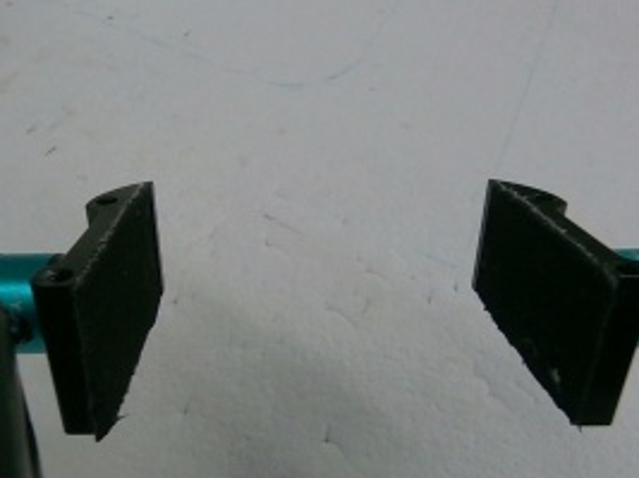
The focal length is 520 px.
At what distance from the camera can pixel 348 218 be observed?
7.05 inches

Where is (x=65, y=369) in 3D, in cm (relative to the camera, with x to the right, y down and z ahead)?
(-3.7, 1.9, 7.2)

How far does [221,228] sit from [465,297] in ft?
0.265

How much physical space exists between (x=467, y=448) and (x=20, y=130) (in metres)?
0.185

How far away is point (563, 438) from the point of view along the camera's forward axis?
0.468 feet

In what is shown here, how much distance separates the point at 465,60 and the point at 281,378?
6.83 inches

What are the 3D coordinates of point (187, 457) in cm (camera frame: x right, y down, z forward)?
(-3.3, 5.5, 12.7)

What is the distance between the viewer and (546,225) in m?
0.093

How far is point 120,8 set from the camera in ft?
0.792

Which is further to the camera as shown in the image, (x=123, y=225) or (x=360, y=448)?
(x=360, y=448)

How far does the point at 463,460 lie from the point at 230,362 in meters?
0.066

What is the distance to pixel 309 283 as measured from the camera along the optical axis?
162 mm

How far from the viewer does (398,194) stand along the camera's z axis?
0.618ft

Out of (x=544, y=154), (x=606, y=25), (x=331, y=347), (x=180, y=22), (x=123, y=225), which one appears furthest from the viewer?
(x=606, y=25)

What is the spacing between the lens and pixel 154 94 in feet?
0.679

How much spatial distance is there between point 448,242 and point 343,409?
2.73 inches

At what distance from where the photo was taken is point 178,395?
0.445 feet

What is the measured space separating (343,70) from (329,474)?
16.6cm

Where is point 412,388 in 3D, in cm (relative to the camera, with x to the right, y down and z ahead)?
(2.5, 4.1, 14.6)

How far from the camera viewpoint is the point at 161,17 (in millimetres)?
239

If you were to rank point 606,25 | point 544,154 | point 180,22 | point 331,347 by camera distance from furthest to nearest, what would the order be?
point 606,25, point 180,22, point 544,154, point 331,347

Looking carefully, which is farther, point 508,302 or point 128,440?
point 128,440

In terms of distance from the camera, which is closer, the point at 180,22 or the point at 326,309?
the point at 326,309
